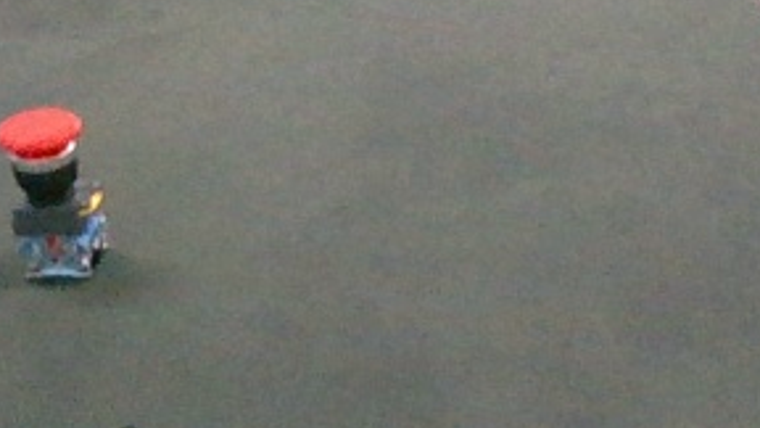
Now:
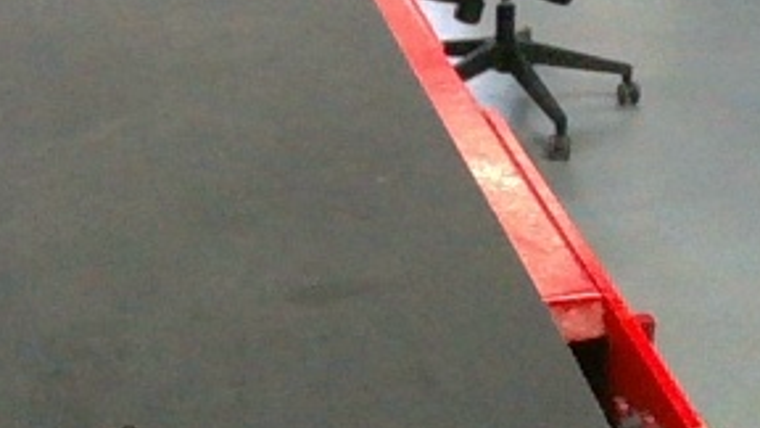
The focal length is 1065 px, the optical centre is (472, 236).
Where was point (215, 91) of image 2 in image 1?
[634, 156]
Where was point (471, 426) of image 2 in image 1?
out of view
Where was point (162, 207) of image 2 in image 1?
[596, 302]
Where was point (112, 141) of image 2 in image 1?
[529, 206]
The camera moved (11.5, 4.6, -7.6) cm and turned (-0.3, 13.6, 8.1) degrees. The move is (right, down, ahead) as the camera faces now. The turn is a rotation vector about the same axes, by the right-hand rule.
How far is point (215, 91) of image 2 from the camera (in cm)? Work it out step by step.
In image 1: (634, 156)
Lens distortion: small
Without the rotation = (634, 156) rotated by (0.3, -13.6, -8.1) degrees = (367, 147)
Disparity in x = 367 - 215 = 152 px
Pixels from centre = 367 - 472 = -105 px
Depth = (focal length × move right - pixels from centre × move ahead) / disparity = (1065 × 11.5 - (-105) × (-7.6)) / 152 = (12247.5 - 798) / 152 = 11449.5 / 152 = 75.3 cm
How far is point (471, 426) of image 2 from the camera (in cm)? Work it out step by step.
In image 1: out of view, so can't triangulate
Depth ≈ 43.6 cm
